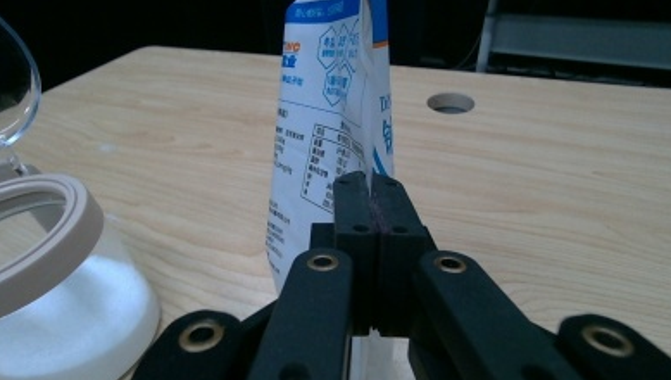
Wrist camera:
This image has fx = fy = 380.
Along the optical axis, pixel x=444, y=2 is offset behind pixel x=75, y=277 by 133.9 cm.
From the viewpoint of this photo, pixel x=444, y=144 is 34.0 cm away.
Comparing pixel x=176, y=246 with pixel x=618, y=249, the object at greater depth is pixel x=176, y=246.
Of pixel x=6, y=56 and pixel x=556, y=61, the one farther from the camera is pixel x=556, y=61.
The distance separating pixel x=75, y=277 and pixel x=618, y=249 is roughly 30.3 cm.
